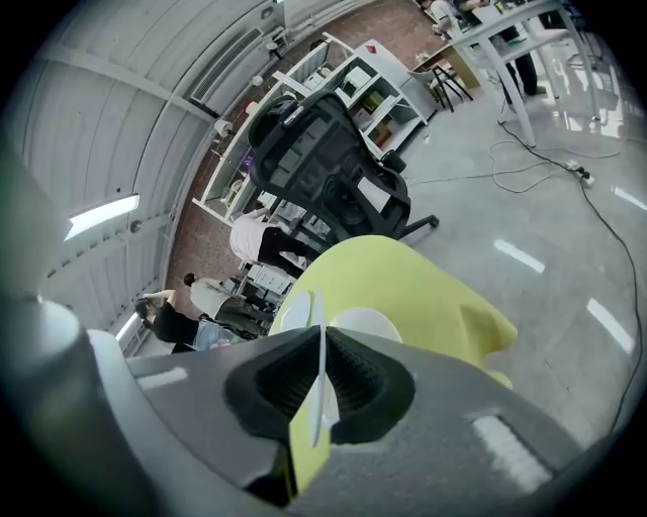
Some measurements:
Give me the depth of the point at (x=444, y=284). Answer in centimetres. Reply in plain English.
13.7 cm from the camera.
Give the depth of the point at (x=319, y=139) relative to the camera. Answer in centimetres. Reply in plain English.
51.5 cm or so.
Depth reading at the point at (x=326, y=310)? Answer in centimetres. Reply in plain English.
Depth: 27.1 cm.
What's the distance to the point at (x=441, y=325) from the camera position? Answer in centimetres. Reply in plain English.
I'd estimate 11.4 cm.
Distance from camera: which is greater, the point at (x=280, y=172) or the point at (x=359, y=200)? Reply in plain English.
The point at (x=359, y=200), by depth.
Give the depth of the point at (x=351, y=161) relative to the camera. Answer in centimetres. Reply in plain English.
61.9 cm from the camera.
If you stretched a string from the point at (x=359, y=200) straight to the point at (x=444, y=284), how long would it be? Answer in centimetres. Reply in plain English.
That's roughly 53.3 cm.
